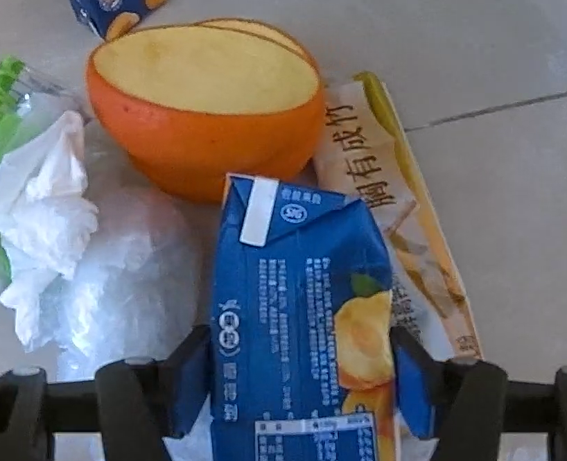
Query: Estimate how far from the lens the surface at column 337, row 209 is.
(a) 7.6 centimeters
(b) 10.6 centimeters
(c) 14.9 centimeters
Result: (c)
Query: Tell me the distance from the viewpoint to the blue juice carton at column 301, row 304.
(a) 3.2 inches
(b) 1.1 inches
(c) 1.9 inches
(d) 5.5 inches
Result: (d)
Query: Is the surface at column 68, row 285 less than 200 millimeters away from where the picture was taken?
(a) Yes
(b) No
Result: (a)
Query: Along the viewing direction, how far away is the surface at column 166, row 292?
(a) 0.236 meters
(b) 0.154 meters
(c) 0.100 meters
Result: (b)
